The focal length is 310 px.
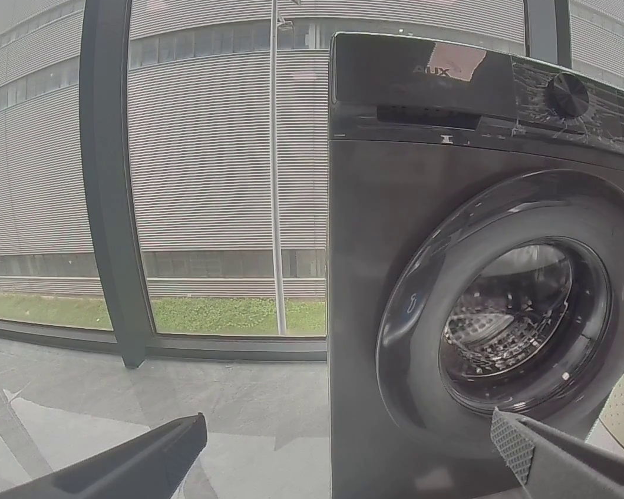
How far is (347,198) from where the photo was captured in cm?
33.5

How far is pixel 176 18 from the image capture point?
842 millimetres

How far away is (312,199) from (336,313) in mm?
657

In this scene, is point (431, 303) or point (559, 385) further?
point (559, 385)

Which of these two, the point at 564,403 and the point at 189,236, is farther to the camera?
the point at 189,236

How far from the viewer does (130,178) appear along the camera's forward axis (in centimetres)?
99.0

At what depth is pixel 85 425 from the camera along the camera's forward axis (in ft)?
2.389

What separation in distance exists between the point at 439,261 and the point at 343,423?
0.946ft

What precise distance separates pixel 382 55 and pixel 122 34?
3.414ft

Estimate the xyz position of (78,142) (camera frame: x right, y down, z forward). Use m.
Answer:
(-0.879, -0.404, 0.969)

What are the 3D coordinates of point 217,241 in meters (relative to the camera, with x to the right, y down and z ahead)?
(-0.325, -0.030, 1.039)

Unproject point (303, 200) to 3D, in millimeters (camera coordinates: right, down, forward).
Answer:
(-28, -159, 988)

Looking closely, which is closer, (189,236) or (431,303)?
(431,303)

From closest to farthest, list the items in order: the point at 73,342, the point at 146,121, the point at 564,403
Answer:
1. the point at 564,403
2. the point at 146,121
3. the point at 73,342

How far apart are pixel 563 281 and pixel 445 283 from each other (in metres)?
0.273

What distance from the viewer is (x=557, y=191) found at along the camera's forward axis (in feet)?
0.941

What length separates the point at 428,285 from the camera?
12.84 inches

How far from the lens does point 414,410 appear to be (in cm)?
37.2

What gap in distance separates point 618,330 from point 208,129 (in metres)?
1.144

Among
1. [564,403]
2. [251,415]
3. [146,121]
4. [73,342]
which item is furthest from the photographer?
[73,342]

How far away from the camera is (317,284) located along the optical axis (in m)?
1.064

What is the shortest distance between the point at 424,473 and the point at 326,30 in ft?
3.835

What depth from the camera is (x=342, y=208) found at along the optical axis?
1.110ft
